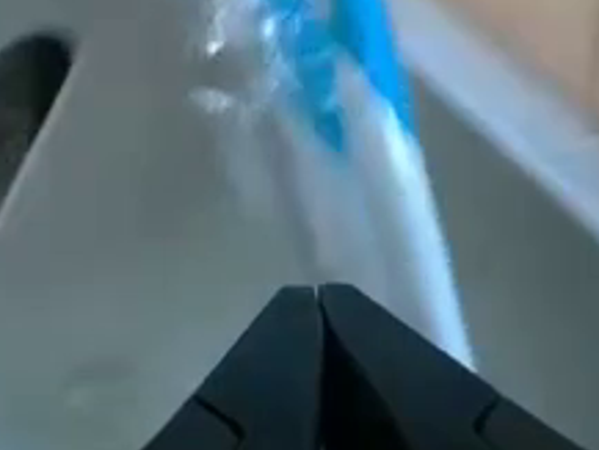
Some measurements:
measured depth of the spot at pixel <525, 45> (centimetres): 16.6
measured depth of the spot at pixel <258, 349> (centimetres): 8.6
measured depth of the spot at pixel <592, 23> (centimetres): 15.9
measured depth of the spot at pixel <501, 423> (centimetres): 7.2
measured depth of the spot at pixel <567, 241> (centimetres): 16.3
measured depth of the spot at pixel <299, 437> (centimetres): 6.9
